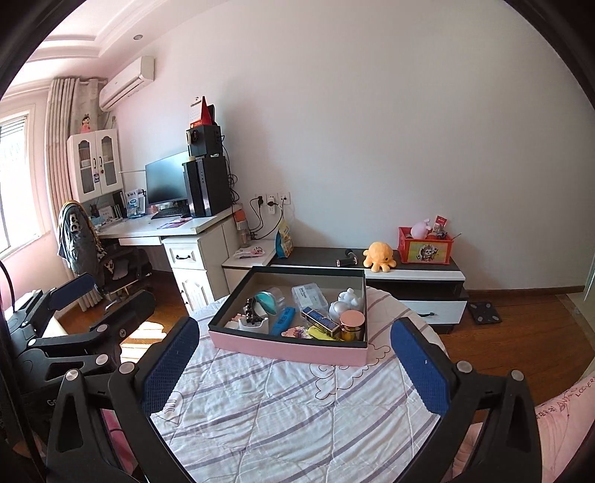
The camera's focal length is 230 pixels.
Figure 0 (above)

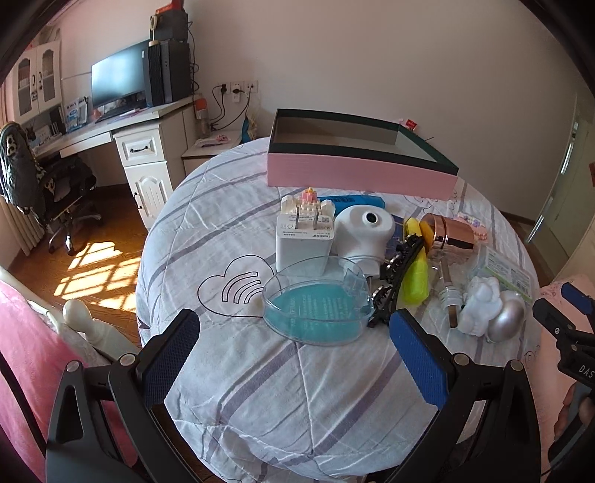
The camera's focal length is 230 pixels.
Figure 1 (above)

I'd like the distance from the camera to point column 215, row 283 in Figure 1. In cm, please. 17.0
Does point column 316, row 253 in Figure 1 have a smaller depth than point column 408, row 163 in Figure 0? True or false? True
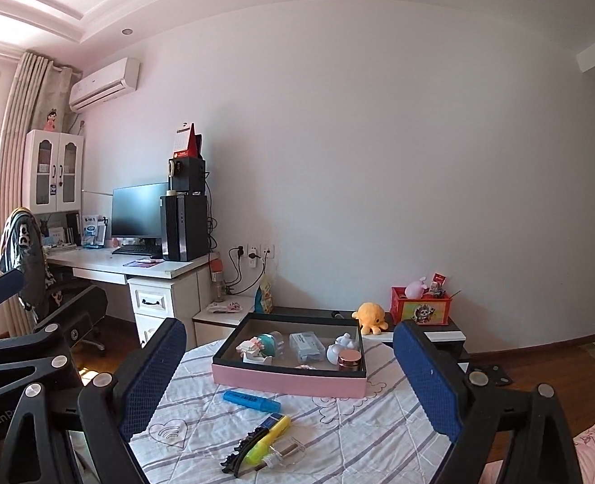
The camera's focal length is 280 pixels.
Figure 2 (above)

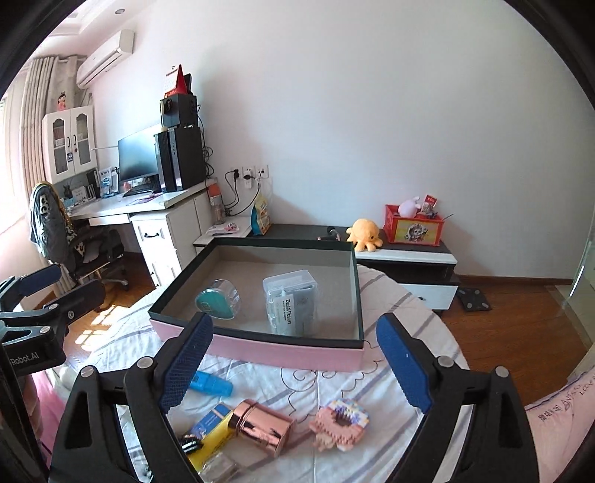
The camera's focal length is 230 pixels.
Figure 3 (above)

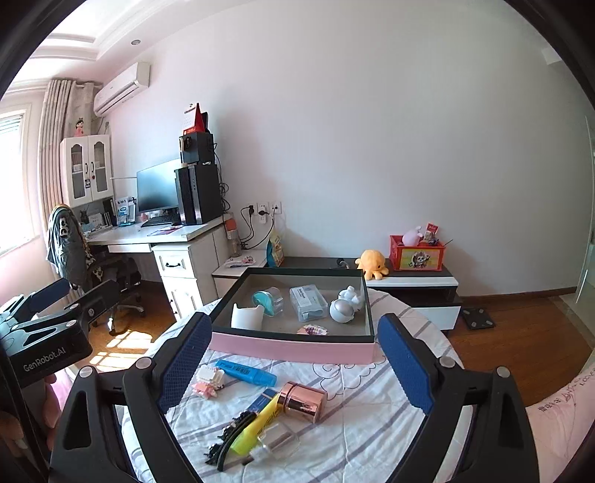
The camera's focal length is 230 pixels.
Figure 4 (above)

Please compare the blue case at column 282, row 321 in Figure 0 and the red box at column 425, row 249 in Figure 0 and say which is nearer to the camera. blue case
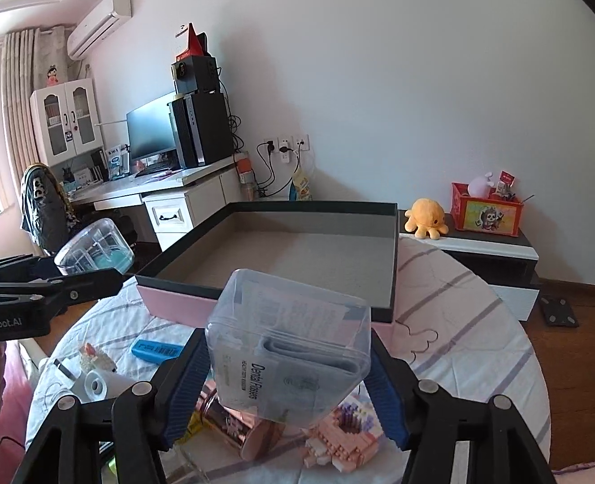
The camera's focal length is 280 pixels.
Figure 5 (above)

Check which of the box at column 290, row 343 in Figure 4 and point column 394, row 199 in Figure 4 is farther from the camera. point column 394, row 199 in Figure 4
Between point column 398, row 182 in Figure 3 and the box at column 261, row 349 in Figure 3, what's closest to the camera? box at column 261, row 349 in Figure 3
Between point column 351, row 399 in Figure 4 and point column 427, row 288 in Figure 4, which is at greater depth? point column 427, row 288 in Figure 4
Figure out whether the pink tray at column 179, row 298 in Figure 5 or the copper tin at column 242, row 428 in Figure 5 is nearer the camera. copper tin
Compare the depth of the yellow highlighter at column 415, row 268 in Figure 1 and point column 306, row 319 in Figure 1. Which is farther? yellow highlighter at column 415, row 268 in Figure 1
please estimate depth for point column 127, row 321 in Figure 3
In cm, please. 31.4
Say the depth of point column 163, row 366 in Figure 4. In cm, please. 6.8
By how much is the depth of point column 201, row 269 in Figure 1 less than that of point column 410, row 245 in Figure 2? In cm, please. 140.5
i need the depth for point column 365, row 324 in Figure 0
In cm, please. 36.0
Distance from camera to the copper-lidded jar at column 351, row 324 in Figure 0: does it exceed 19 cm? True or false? True
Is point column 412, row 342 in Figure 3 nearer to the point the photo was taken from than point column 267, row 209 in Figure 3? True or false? True
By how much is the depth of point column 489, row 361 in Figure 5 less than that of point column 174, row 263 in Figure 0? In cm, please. 112.4
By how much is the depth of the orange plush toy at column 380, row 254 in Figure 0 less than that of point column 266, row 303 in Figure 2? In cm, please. 38.9
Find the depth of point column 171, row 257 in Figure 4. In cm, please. 118.9
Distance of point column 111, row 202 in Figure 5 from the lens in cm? 131.0
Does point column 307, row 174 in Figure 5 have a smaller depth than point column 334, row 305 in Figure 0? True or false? False
